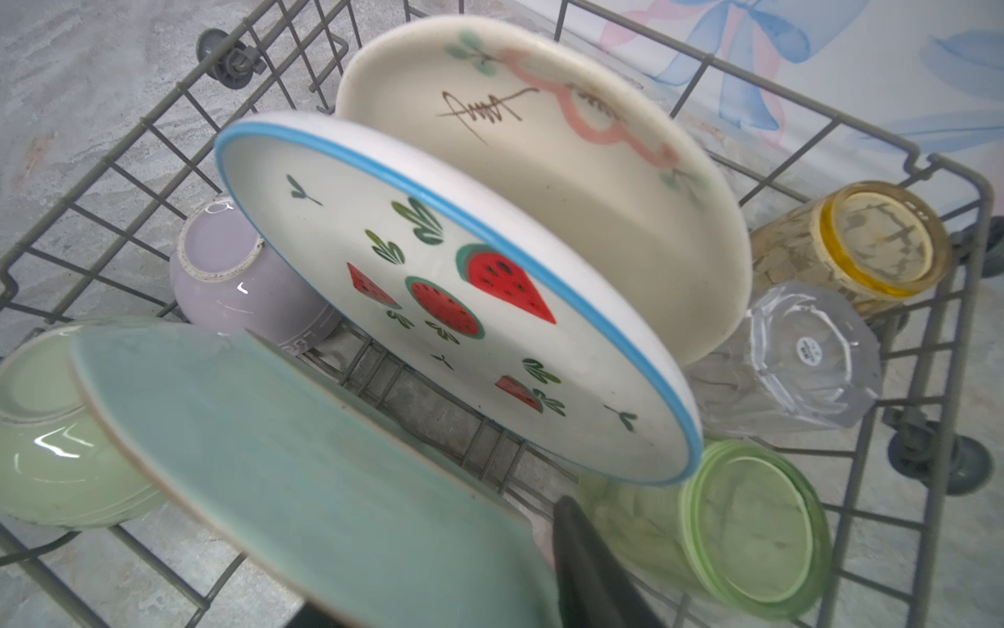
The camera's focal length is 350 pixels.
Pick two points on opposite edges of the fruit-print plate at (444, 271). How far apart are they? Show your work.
True size ≈ 14.9 cm
Edges: (230, 126), (700, 449)
Size in pixels = √((700 - 230)² + (449 - 126)²) = 570 px
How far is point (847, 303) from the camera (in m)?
0.174
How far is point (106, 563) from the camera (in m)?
0.226
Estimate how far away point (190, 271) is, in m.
0.201
